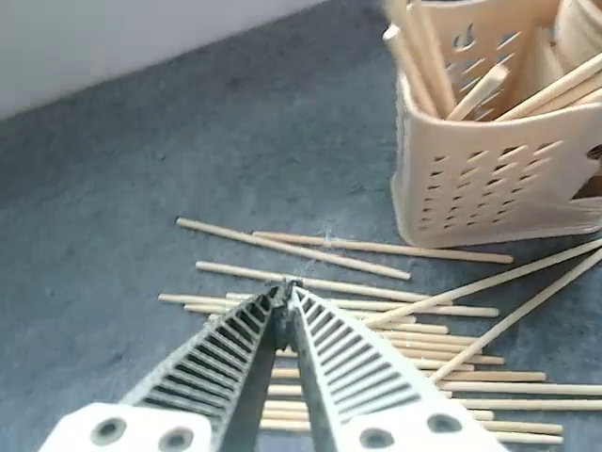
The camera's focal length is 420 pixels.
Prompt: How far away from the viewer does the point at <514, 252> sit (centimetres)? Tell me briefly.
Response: That's 30 centimeters.

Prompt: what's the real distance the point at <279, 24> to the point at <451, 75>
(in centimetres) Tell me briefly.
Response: They're about 25 centimeters apart.

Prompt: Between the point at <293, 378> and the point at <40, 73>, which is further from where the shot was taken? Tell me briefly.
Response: I think the point at <40, 73>.

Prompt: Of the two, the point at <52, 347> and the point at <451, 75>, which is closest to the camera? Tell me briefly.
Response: The point at <451, 75> is in front.

